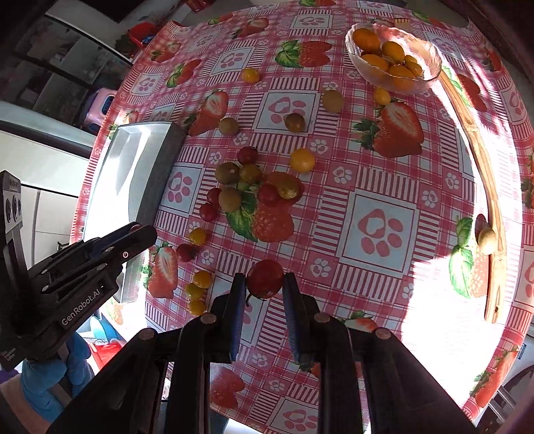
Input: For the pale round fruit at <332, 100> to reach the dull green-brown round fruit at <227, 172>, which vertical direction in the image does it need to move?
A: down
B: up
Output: A
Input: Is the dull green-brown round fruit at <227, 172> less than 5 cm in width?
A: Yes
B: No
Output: A
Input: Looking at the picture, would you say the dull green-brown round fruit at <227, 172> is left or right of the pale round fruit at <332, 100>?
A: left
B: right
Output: A
